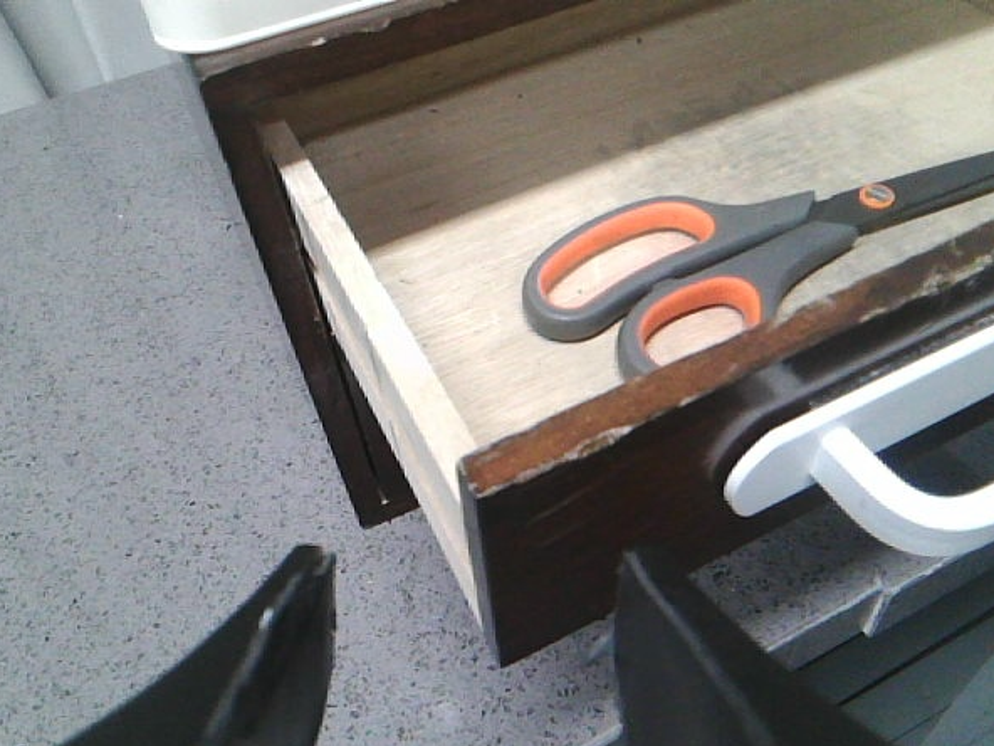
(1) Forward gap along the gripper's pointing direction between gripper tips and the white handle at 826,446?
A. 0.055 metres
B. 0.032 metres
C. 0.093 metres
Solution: A.
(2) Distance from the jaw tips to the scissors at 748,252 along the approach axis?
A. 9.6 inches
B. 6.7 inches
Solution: B.
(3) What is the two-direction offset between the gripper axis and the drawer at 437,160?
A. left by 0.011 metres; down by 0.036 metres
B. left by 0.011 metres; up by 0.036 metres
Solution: B.
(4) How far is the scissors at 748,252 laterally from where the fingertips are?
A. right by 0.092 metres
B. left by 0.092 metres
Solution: A.
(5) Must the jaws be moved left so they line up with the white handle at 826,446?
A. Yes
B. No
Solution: B.
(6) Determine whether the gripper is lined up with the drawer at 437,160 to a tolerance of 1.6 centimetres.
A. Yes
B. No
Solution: B.
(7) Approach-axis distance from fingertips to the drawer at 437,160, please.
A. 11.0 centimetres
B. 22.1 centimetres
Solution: B.
